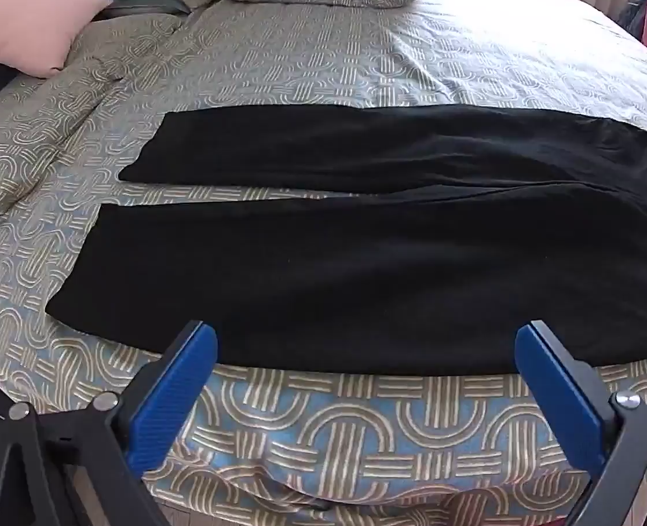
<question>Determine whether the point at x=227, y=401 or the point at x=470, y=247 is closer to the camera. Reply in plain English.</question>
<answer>Looks like the point at x=227, y=401.</answer>
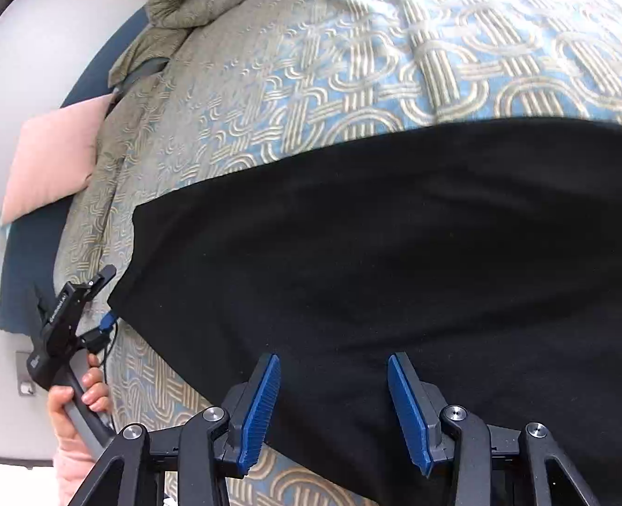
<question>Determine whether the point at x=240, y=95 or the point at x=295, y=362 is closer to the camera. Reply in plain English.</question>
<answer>Looks like the point at x=295, y=362.</answer>
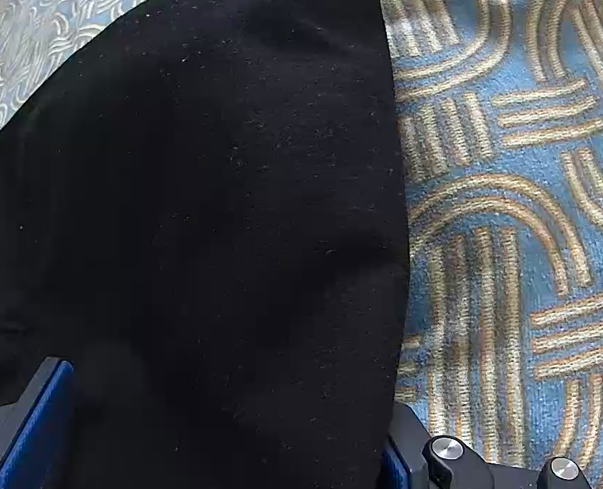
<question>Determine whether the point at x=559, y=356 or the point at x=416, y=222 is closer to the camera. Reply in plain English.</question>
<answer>Looks like the point at x=559, y=356.</answer>
